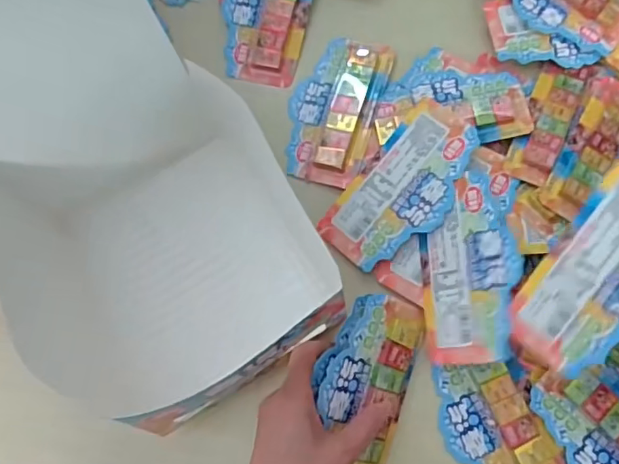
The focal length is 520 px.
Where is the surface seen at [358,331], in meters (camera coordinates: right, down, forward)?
(0.037, 0.072, 0.374)

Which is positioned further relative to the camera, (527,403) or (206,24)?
(206,24)

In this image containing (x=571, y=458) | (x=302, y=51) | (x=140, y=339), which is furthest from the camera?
(x=302, y=51)

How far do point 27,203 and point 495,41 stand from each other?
40.2 centimetres

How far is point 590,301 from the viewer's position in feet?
1.088

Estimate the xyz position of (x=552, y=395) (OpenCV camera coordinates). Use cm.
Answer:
(18.8, 12.6, 38.5)

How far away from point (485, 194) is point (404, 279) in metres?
0.093

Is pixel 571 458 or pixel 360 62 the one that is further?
pixel 360 62

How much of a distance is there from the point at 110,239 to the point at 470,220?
10.92 inches

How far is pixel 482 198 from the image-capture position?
391 mm

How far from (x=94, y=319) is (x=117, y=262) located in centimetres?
4.6

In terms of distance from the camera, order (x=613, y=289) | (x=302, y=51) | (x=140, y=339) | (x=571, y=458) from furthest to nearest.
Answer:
(x=302, y=51)
(x=140, y=339)
(x=571, y=458)
(x=613, y=289)

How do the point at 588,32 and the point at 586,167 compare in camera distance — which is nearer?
the point at 586,167

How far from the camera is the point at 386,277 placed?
1.378 feet

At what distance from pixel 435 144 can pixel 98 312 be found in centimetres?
29.6

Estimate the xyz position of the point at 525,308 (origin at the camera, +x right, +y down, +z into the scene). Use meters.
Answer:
(0.154, 0.054, 0.354)

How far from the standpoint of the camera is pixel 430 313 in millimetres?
401

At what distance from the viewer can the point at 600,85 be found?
1.432ft

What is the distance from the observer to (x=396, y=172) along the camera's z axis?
42.3 cm

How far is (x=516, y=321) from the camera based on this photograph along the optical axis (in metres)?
0.358

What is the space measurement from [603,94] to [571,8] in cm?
8.6

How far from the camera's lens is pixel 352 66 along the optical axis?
473mm

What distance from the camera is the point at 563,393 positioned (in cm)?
38.3
